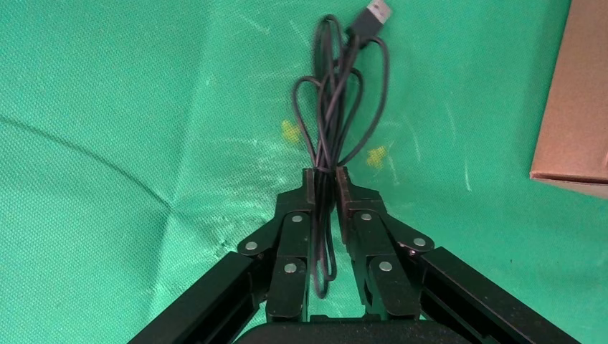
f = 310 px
How far does the camera sit from the point at (x=138, y=204)? (in centimetres)
15.7

Work out how far the point at (x=387, y=309) is from the camera's viewpoint. (in centimetres)
7.4

What's the camera's distance to the point at (x=114, y=233)? (in centimetres)
15.6

What's the distance from my viewpoint to the point at (x=508, y=58)? (in centimetres)
21.1

How far is the point at (x=135, y=241) from me, looking through this camera? (in centimetres)
15.9

Give me the depth of the point at (x=56, y=158). (in centimetres)
14.5

